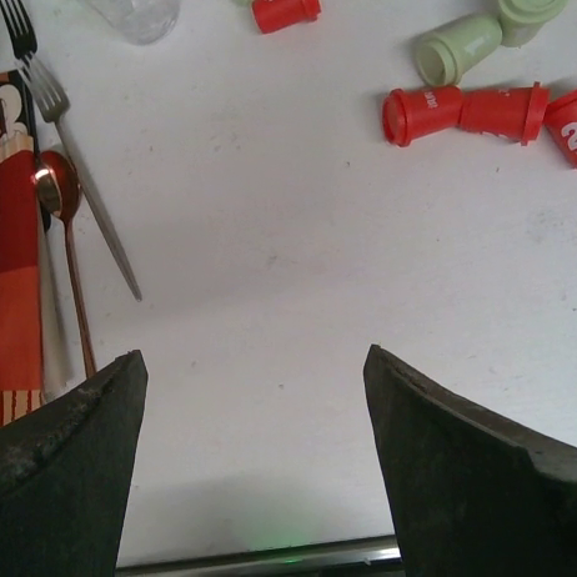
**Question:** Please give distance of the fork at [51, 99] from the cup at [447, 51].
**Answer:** The distance is about 30 centimeters.

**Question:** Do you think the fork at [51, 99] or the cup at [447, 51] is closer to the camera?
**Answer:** The cup, it seems.

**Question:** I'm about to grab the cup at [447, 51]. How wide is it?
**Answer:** I'd say 3 centimeters.

